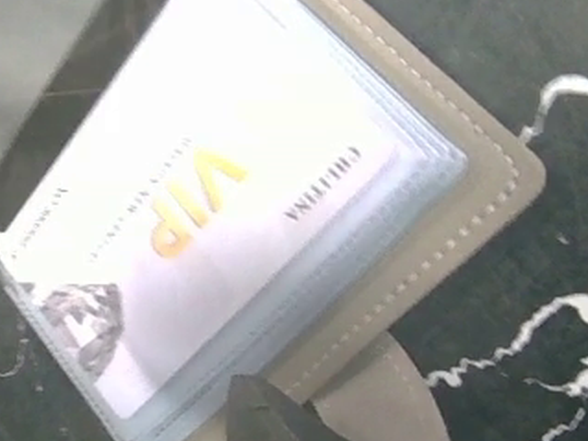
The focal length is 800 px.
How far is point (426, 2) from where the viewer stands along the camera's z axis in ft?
0.512

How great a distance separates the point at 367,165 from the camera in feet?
0.499

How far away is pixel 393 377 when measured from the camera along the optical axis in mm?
165

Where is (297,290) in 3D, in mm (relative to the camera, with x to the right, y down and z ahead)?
(0, 14, 161)

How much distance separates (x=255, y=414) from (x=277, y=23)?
0.073m

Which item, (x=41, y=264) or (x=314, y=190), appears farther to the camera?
(x=41, y=264)

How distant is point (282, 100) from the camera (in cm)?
15.4

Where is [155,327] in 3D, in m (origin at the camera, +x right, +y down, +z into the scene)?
(-0.030, 0.023, 0.170)

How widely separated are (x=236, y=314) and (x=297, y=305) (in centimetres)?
1.2

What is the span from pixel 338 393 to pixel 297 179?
0.151ft

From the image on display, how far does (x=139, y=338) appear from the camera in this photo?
0.564 ft

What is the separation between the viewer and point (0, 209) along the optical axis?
0.186 metres

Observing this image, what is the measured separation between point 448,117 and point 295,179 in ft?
0.093

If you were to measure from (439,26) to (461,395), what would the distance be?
6.8 centimetres

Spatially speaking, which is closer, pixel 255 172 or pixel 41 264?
pixel 255 172

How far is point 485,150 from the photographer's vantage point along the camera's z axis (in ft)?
0.505

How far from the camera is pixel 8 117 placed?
0.178m

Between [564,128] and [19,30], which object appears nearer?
[564,128]

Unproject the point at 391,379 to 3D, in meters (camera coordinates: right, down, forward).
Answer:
(0.019, 0.032, 0.165)

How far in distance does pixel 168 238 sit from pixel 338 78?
0.047 m

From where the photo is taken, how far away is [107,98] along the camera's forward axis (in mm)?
170
